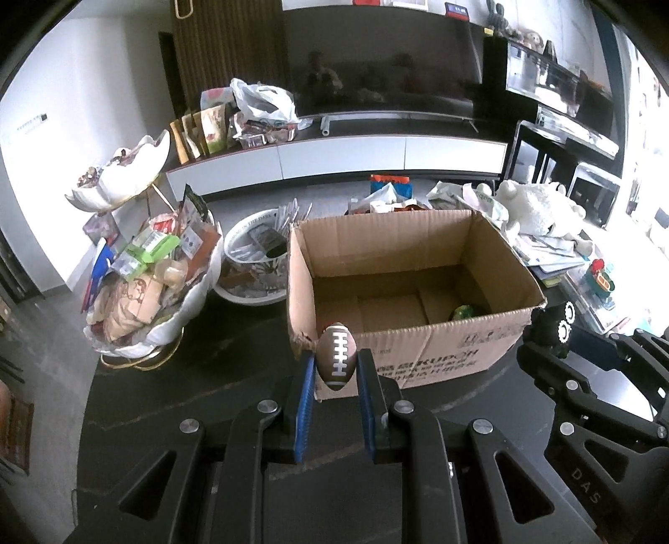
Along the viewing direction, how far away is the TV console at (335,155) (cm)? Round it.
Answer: approximately 119 centimetres
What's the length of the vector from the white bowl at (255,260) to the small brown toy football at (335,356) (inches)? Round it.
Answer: approximately 11 inches
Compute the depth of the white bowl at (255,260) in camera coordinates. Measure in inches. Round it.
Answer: approximately 14 inches
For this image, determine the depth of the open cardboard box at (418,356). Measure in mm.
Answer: approximately 212 millimetres
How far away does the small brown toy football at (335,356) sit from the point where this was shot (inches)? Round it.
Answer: approximately 4 inches
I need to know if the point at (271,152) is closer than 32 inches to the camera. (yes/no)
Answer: no
